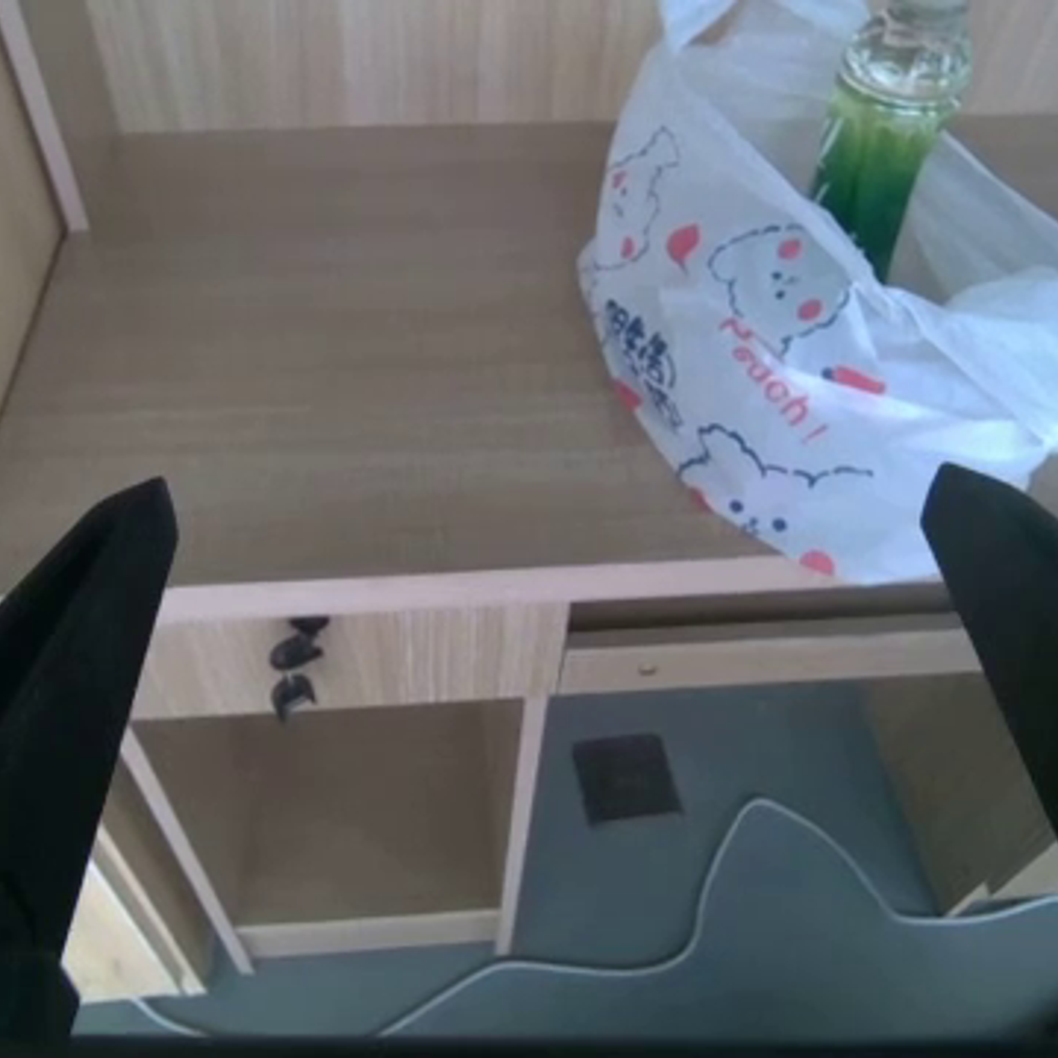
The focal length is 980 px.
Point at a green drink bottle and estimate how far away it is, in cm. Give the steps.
Location: (903, 77)
Edge pixels: (832, 102), (932, 144)
Size in pixels = sqrt((932 - 832)^2 + (144 - 102)^2) = 108 px
Real size: about 5.6 cm
Distance from the camera = focal length * real size / size in pixels = 980 * 5.6 / 108 = 50.8 cm
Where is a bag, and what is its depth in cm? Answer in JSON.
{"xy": [812, 380], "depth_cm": 42.7}
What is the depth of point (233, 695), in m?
0.575
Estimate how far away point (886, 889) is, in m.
1.085
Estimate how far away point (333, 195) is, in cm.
67.6
